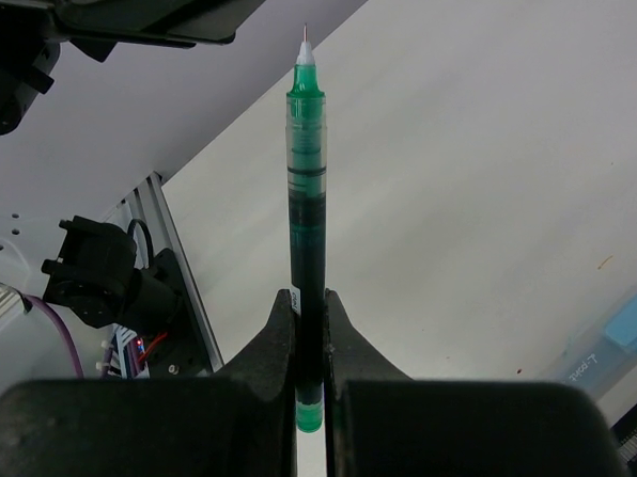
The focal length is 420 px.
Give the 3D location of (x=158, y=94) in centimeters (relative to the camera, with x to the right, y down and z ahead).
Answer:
(-24.8, -22.3, 64.6)

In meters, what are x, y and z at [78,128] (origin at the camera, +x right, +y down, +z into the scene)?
(-0.361, -0.166, 0.625)

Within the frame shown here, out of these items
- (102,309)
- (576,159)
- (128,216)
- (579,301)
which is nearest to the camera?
(579,301)

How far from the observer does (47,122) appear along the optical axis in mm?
603

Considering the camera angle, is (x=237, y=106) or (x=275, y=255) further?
(x=237, y=106)

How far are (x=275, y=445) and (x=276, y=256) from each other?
1.338ft

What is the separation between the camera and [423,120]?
451 millimetres

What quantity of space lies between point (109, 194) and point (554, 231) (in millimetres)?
663

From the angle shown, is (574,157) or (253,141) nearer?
(574,157)

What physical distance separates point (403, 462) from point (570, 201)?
0.353 m

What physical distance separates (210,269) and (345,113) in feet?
0.840

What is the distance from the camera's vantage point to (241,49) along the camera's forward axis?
659mm

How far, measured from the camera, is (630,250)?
28.6cm

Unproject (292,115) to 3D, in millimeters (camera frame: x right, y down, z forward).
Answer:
(-6, -28, 96)

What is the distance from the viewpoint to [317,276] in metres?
0.115

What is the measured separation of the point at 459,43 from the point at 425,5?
0.113 metres

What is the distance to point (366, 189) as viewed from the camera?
17.37 inches

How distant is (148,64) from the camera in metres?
0.615

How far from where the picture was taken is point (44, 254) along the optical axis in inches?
14.60

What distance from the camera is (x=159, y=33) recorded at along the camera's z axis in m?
0.134

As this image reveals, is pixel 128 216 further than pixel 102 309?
Yes

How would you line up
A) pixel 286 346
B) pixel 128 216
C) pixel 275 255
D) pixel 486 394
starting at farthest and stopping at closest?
1. pixel 128 216
2. pixel 275 255
3. pixel 286 346
4. pixel 486 394

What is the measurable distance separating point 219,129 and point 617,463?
29.27 inches
